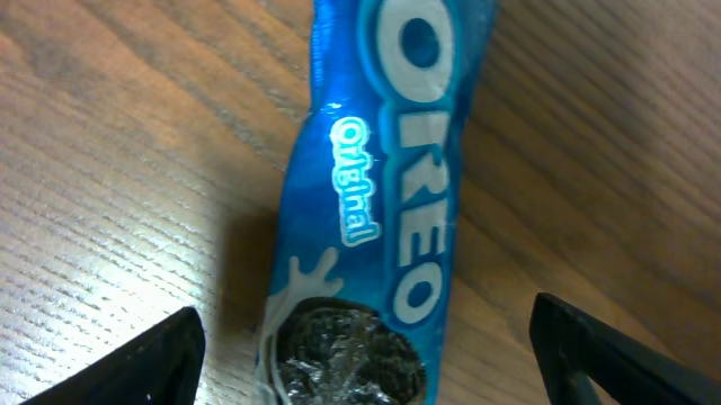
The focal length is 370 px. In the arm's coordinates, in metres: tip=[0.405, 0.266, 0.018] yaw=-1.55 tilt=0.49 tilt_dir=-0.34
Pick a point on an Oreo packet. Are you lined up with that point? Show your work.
Oreo packet: at (354, 322)
Spot straight below the gripper: (355, 334)
Gap right in the image ≈ -0.001 m
Gap up in the image ≈ 0.004 m
Image right, in the arm's axes = (cos(yaw), sin(yaw)) = (cos(-1.55), sin(-1.55)) = (0.021, -1.000)
Image up, in the arm's axes = (-sin(yaw), cos(yaw)) = (1.000, 0.021)
Move = gap right × image right + gap up × image up = -0.001 × (0.021, -1.000) + 0.004 × (1.000, 0.021) = (0.004, 0.001) m
New position = tip + move = (0.405, 0.266) + (0.004, 0.001) = (0.409, 0.267) m
Distance to move = √(0.004² + 0.001²) = 0.004 m
Lined up (within 0.02 m)? 0.004 < 0.02, so yes
